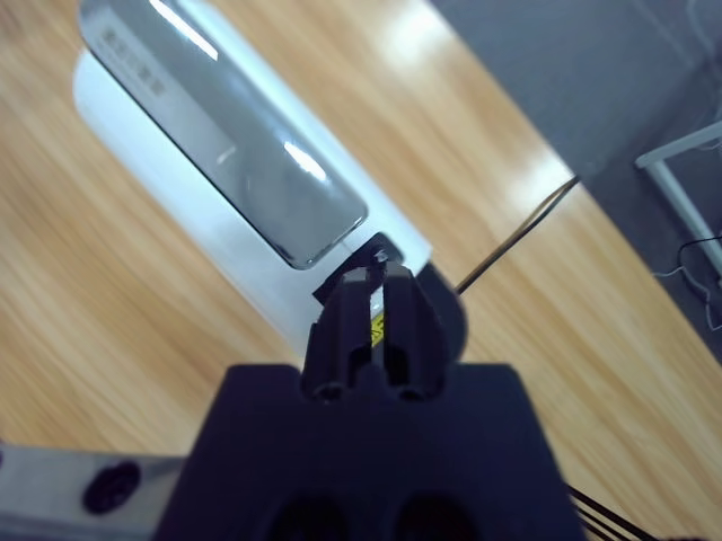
Pixel (x=289, y=111) sits seventeen centimetres from the camera.
The white coffee machine near (x=227, y=135) sits sixteen centimetres from the camera.
Pixel (x=26, y=162) sits thirty-two centimetres from the camera.
Pixel (x=86, y=390) sits thirty-two centimetres from the camera.
Pixel (x=698, y=239) sits one hundred forty-six centimetres from the camera.
Pixel (x=613, y=379) sits forty-five centimetres from the camera.
Between the white coffee machine near (x=227, y=135) and pixel (x=26, y=162), the distance is thirty-two centimetres.
